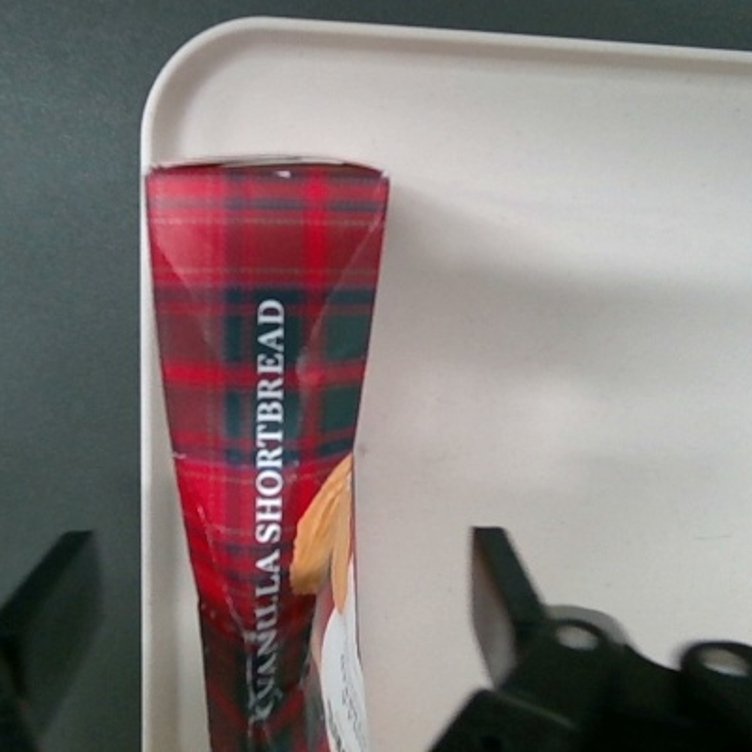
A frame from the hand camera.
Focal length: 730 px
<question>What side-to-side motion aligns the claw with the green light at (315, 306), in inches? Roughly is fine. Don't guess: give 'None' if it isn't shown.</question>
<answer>None</answer>
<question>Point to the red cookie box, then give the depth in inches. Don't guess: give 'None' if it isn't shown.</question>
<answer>(260, 378), 5 in</answer>
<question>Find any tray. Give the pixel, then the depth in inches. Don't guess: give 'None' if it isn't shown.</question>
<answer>(628, 320), 9 in</answer>
